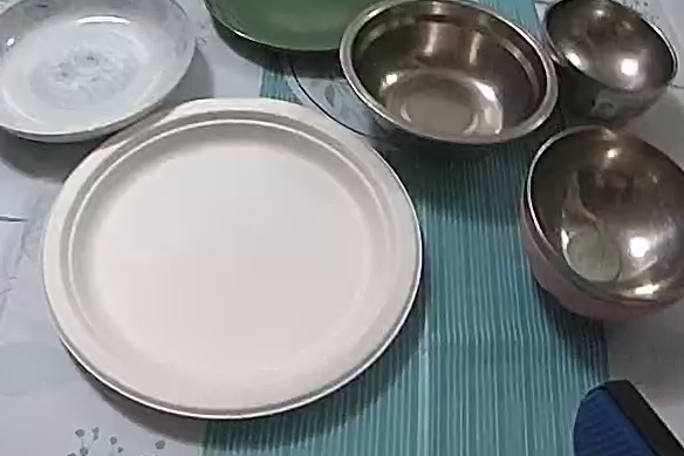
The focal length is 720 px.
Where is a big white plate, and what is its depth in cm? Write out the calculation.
Position in the image: (231, 254)
Edges: (41, 259), (424, 259)
Apparent size = 424 - 41 = 383 px
Real size ≈ 22.4 cm
Distance from the camera = focal length · real size / apparent size = 720 · 22.4 / 383 = 42.1 cm
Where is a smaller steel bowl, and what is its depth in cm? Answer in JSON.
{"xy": [607, 55], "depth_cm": 50.0}
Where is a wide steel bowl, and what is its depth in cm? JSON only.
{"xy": [449, 74], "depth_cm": 52.1}
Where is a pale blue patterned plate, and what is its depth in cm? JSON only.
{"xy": [82, 55], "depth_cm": 54.1}
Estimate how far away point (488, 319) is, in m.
0.401
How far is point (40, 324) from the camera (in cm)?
40.2
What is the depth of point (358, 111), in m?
0.508
